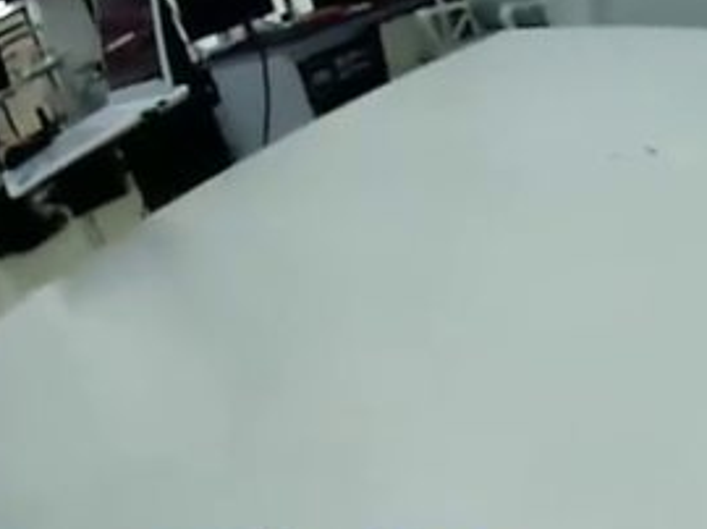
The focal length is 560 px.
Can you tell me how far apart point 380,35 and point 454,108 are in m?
1.711

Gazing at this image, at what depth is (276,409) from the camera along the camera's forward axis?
0.941 ft

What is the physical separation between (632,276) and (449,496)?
0.176 meters

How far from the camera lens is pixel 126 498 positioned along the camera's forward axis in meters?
0.251

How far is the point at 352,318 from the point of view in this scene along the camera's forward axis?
341mm

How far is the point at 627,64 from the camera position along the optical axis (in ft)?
2.175

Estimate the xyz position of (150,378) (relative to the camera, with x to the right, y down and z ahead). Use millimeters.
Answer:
(-133, 75, 342)

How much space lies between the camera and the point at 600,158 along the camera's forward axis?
0.438 meters

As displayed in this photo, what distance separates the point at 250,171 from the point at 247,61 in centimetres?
162.0

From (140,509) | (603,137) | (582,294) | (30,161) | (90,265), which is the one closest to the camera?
(140,509)

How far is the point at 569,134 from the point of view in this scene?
501 millimetres

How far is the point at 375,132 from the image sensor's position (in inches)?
25.95

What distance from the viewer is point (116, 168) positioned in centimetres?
333.7

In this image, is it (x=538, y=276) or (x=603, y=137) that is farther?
(x=603, y=137)

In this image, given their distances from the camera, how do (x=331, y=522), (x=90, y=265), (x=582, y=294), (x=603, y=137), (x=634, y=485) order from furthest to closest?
(x=90, y=265), (x=603, y=137), (x=582, y=294), (x=331, y=522), (x=634, y=485)

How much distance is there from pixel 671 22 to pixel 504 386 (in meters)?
1.063

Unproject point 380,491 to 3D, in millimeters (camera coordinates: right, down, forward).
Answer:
(13, 97, 224)

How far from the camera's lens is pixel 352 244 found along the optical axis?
422 millimetres

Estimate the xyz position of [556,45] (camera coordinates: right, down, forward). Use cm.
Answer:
(34.8, -37.1, 84.7)

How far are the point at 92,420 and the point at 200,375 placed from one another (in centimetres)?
7.8

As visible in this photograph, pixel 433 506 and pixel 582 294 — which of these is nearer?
pixel 433 506

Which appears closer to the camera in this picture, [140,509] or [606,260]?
[140,509]

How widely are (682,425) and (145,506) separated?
256 mm
